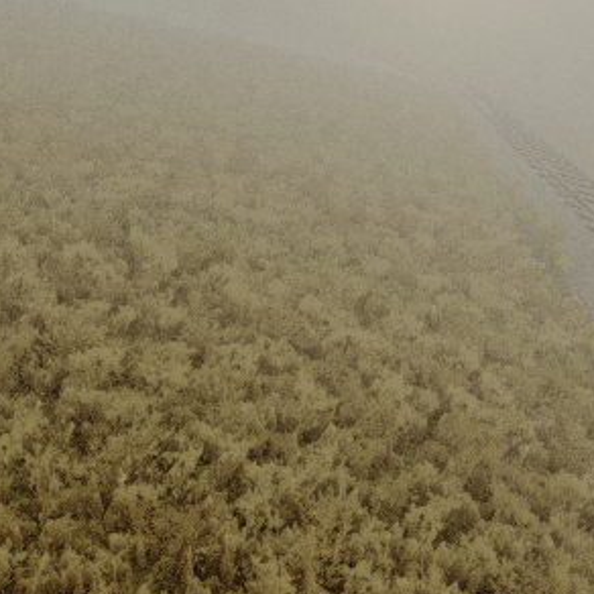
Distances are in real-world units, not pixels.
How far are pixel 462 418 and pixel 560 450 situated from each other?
4.82 ft

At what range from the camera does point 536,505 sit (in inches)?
315

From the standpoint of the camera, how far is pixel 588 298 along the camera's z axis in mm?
13670

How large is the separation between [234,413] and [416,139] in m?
20.1

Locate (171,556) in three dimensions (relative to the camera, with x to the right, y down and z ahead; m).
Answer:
(-1.11, 2.19, 6.05)

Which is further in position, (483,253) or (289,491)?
(483,253)

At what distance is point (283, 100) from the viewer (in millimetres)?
26959

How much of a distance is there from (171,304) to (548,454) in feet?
18.3

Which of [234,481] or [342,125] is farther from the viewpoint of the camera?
[342,125]

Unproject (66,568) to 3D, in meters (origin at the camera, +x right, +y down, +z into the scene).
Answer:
(-1.92, 2.18, 5.68)

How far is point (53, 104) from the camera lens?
57.3 feet

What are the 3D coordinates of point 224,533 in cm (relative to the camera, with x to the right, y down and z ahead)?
(-67, 205, 621)

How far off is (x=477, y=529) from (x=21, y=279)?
22.0 feet

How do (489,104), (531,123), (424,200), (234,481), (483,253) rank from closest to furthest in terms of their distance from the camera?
(234,481) < (483,253) < (424,200) < (531,123) < (489,104)

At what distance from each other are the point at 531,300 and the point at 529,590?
7.67 meters

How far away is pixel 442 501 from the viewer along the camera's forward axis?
7.33 m

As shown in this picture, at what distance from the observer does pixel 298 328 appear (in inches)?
389

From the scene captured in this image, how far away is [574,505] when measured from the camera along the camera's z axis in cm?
782

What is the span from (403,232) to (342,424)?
26.2 feet

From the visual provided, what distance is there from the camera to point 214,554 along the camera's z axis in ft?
20.7

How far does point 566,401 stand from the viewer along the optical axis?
31.2 ft

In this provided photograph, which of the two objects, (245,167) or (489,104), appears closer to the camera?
(245,167)

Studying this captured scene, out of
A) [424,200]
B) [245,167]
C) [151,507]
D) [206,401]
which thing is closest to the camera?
[151,507]
